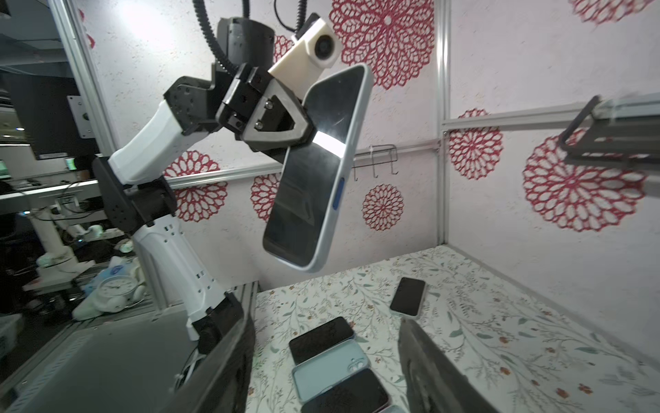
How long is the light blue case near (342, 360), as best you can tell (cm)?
15.0 cm
